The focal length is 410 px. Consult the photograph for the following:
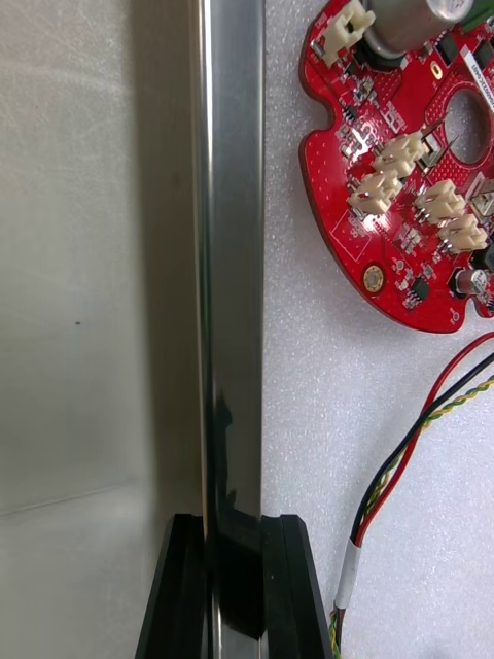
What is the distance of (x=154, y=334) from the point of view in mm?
98

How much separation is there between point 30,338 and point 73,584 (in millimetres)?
64

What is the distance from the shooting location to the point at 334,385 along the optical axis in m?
0.134

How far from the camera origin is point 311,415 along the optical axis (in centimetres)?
13.3

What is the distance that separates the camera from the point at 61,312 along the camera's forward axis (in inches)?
3.41

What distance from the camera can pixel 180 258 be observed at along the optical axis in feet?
0.316

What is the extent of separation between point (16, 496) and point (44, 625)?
0.037 meters

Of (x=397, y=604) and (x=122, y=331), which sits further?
(x=397, y=604)

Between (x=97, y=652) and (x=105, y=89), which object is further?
(x=97, y=652)

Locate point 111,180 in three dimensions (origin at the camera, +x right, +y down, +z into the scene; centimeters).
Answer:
(-2.7, -3.1, 8.6)

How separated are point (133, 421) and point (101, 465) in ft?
0.043

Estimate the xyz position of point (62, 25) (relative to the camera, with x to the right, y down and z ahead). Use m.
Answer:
(-0.034, -0.059, 0.078)

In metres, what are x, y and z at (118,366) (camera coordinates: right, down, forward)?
(-0.028, 0.009, 0.095)

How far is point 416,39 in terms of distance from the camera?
10.2 centimetres

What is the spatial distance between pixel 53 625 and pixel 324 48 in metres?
0.161

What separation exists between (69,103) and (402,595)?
0.207 m

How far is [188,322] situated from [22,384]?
0.129 feet

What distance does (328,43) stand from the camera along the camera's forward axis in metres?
0.101

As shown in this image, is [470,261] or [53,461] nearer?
[53,461]

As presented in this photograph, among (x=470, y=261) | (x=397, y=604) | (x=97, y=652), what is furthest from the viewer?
(x=397, y=604)

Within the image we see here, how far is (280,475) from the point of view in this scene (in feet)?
0.433

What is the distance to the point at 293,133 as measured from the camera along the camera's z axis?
11.2cm

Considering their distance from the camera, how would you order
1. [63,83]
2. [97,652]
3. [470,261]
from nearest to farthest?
[63,83] → [97,652] → [470,261]
